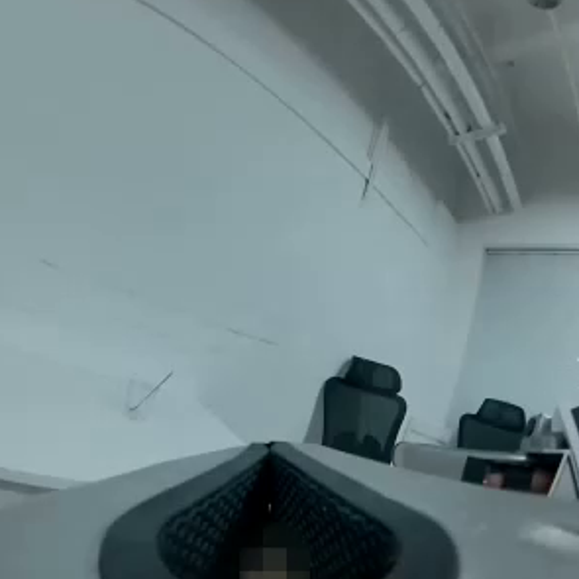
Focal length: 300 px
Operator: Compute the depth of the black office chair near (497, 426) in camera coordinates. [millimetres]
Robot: 1677 millimetres.
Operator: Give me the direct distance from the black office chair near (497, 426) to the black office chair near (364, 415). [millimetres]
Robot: 1071 millimetres.
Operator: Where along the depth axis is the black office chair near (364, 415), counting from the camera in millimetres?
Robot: 1540 millimetres.
